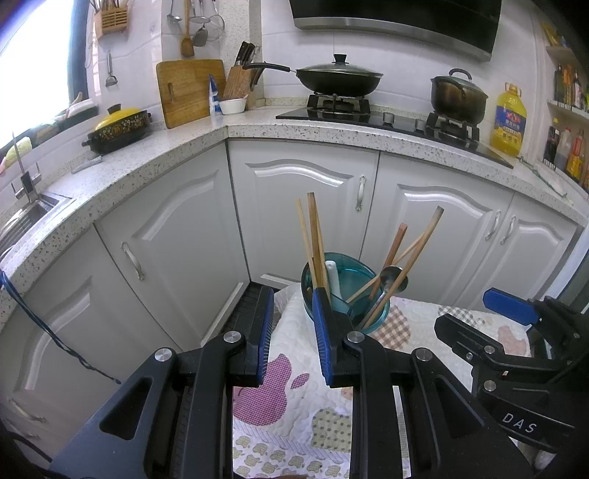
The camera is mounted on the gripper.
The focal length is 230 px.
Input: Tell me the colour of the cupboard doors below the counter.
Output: The cupboard doors are white.
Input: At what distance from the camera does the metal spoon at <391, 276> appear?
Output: ~0.272 meters.
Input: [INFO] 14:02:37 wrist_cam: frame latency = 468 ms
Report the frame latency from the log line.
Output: 468 ms
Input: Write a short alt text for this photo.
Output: Black robot grippers reach towards a container of kitchen utensils on a patterned cloth, with a kitchen counter behind.
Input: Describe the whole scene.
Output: This is a kitchen with a speckled counter that bends around a corner, a sink on the left and pots on a black hob. In front, a container holding long wooden utensils stands on a cloth with an apple design. Black robot gripper parts with blue pieces fill the lower part of the view.
